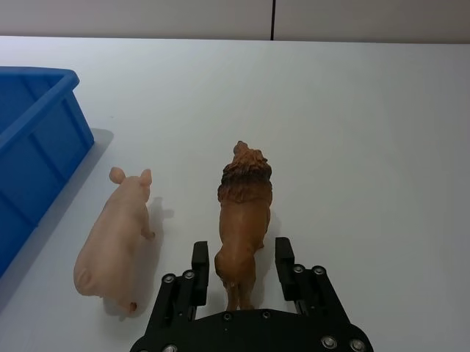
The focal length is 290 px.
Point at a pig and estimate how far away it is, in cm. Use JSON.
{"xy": [118, 235], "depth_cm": 17.0}
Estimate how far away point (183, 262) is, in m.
0.203
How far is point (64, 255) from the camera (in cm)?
21.0
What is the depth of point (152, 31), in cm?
45.7
